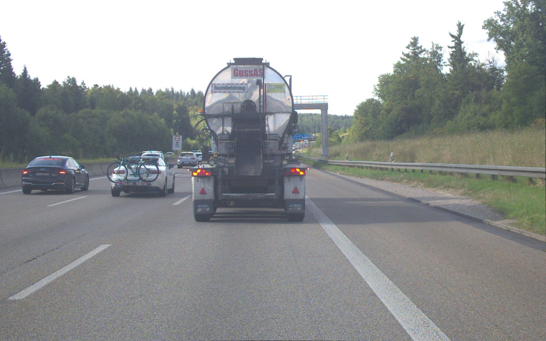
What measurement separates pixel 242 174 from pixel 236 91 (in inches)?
77.2

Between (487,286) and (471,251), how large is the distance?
3801 mm

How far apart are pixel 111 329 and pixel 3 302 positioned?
75.2 inches

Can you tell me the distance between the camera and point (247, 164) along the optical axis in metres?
20.6

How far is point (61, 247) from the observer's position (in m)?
15.6

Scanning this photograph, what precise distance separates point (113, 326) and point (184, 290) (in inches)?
86.9

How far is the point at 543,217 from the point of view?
18.7m

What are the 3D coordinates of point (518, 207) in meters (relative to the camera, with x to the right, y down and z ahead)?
(5.64, 0.91, 22.24)

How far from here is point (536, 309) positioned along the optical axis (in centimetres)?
959

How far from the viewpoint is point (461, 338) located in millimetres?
8028

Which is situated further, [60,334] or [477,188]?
[477,188]

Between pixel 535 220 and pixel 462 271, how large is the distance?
24.7 feet

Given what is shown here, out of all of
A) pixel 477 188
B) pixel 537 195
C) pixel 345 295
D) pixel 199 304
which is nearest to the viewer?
pixel 199 304

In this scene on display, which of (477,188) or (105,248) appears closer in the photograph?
(105,248)

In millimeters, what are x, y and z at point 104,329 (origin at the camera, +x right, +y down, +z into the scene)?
(-1436, 1394, 8407)

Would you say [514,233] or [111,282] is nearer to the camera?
[111,282]

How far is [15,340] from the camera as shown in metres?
7.96

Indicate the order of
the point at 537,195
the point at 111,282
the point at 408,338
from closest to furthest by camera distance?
the point at 408,338, the point at 111,282, the point at 537,195

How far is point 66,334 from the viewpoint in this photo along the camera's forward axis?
8139mm

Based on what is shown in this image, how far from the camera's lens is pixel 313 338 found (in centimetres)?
807

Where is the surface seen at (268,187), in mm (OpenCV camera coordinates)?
(-60, 442, 20689)

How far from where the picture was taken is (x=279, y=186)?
2075cm

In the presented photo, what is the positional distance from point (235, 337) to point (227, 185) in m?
16.5
